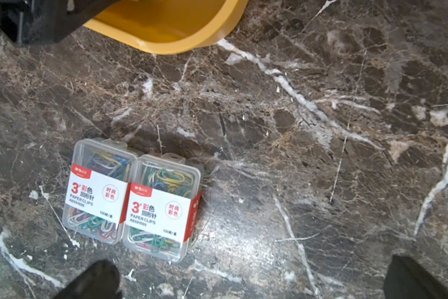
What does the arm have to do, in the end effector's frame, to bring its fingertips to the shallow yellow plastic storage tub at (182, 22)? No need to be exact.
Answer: left: 6 centimetres, up: 5 centimetres, forward: 16 centimetres
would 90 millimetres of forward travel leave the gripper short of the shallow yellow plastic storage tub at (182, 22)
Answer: yes
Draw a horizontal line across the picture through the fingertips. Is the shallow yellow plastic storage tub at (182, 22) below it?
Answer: no
